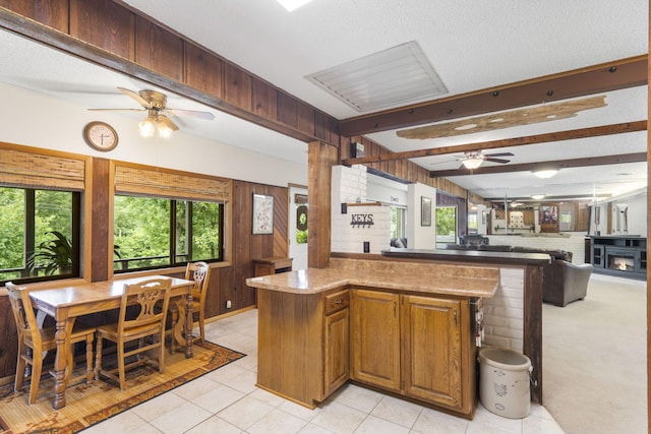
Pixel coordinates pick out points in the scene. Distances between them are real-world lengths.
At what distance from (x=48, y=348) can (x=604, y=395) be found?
4483 millimetres

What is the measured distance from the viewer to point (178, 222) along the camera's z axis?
4.42m

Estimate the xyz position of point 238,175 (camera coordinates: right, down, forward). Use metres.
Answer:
(-1.36, -0.65, 4.91)

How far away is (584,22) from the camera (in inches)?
75.4

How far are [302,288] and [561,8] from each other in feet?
7.65

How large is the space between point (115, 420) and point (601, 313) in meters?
6.51

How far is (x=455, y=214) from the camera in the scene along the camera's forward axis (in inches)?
432

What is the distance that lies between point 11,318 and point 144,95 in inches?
91.8

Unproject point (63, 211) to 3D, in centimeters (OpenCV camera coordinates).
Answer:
(-274, -5, 329)

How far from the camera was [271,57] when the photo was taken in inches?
91.8

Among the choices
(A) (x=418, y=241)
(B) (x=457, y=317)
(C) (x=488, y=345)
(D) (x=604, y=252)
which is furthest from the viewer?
(D) (x=604, y=252)

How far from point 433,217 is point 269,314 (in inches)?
220

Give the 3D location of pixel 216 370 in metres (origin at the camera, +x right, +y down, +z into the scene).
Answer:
(-1.04, 1.46, 2.99)

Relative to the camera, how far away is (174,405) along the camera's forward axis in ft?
7.92

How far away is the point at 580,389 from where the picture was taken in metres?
2.65

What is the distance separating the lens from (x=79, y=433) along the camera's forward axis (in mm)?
2074

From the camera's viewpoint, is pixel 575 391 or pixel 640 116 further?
pixel 640 116

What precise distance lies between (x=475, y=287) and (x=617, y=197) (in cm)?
1150

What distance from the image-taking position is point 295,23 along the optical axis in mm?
1957

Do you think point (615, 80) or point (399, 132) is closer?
point (615, 80)

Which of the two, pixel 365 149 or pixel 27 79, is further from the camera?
pixel 365 149

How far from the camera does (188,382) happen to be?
9.05 ft

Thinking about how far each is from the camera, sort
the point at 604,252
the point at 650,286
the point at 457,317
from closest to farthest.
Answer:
the point at 650,286, the point at 457,317, the point at 604,252
